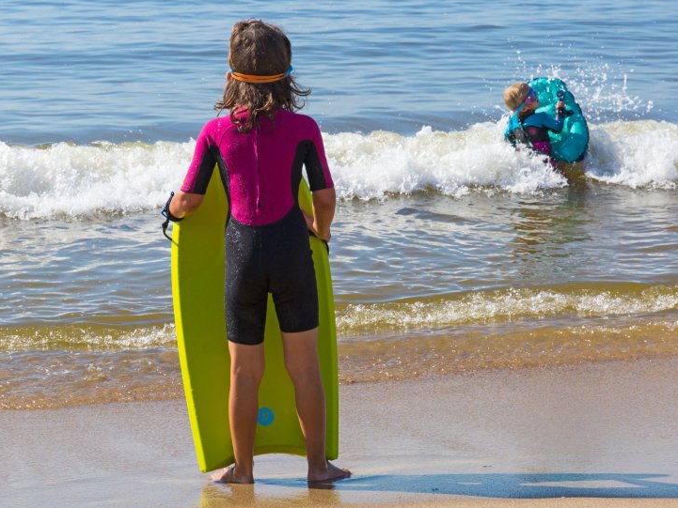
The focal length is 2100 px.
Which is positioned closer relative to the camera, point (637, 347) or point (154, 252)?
point (637, 347)

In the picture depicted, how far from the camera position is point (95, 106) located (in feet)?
84.5

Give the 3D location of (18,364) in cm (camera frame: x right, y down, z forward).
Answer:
(-164, 57, 1070)

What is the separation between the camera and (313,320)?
728 cm

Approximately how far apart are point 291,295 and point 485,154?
13.7 meters

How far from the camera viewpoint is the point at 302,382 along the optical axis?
739 centimetres

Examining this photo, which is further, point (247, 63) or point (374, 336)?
point (374, 336)

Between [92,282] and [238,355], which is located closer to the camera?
[238,355]

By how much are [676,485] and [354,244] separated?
27.9 feet

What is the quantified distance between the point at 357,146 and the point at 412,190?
230 cm

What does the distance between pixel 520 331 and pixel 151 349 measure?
2.02m

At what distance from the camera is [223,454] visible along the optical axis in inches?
305

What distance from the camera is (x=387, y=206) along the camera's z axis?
61.6 feet

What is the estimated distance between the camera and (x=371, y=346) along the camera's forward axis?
11096 millimetres

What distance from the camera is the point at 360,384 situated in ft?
32.7

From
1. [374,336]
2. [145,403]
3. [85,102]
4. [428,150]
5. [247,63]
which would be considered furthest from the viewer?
[85,102]

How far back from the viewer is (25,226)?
55.4ft

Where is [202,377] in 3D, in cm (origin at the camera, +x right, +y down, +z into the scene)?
(-51, 46, 786)

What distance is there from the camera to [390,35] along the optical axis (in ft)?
115

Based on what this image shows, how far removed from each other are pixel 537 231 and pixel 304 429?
30.4 ft

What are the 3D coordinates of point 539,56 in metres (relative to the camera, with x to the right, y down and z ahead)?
(3.12, -3.08, 32.73)

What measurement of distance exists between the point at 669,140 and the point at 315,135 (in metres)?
15.7

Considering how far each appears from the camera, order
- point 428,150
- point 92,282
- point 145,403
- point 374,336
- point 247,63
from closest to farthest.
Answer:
point 247,63 → point 145,403 → point 374,336 → point 92,282 → point 428,150
